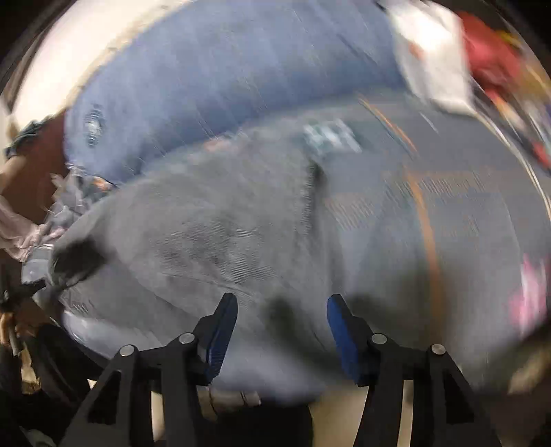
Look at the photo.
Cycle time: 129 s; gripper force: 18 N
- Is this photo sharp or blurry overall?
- Much of the photo is blurry.
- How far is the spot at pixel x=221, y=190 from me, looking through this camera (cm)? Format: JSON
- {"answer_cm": 22.1}
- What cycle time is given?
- The cycle time given is 129 s.
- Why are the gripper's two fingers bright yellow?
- They aren't yellow; the gripper's fingers are black.
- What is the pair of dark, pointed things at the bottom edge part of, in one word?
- Gripper
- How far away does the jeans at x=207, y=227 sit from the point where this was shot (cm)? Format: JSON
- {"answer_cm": 19.4}
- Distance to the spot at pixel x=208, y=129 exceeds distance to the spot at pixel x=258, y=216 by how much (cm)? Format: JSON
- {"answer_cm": 32.9}
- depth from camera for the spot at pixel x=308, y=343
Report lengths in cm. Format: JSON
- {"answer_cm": 12.5}
